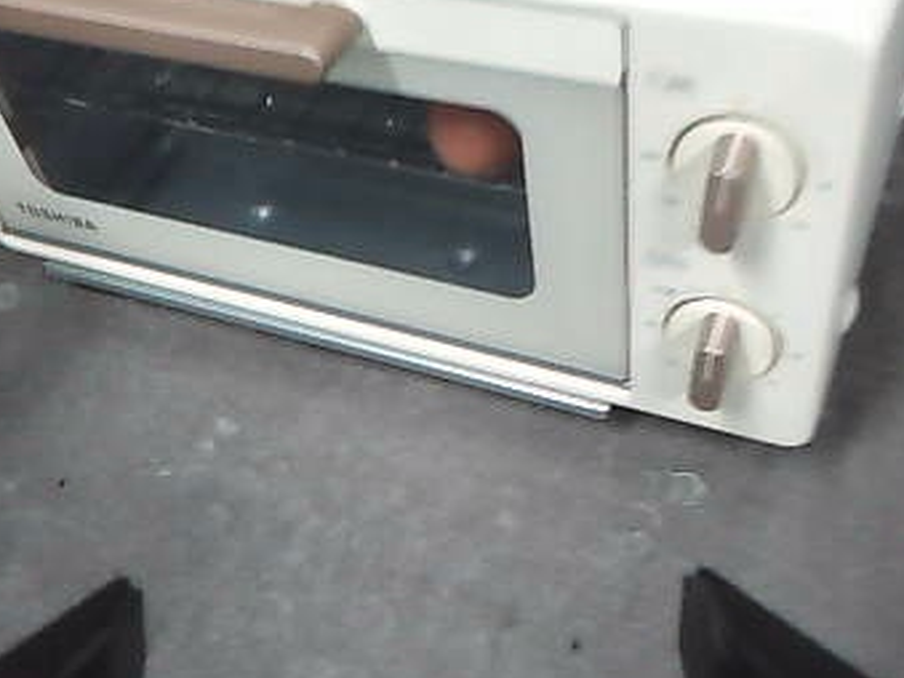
[request] Estimate depth: the toaster oven at (441, 33). (in cm)
[reply] I'd estimate 34.7 cm.
[request] Estimate depth: the egg at (476, 142). (in cm)
[reply] Approximately 40.6 cm.
[request] Give me the side offset to the toaster oven at (441, 33), measured from the fingertips. (in cm)
[reply] 1.0 cm right or so.
[request] You're trying to reach the handle at (281, 41). Move left or right?
[reply] I'm going with left.
[request] Tell me the distance from the viewpoint to the handle at (281, 41). (in cm)
[reply] Estimated at 34.3 cm.
[request] Tell me if the tool tip is pointed at the egg at (476, 142) with no more than 5 cm of miss. (Y/N)
[reply] Y
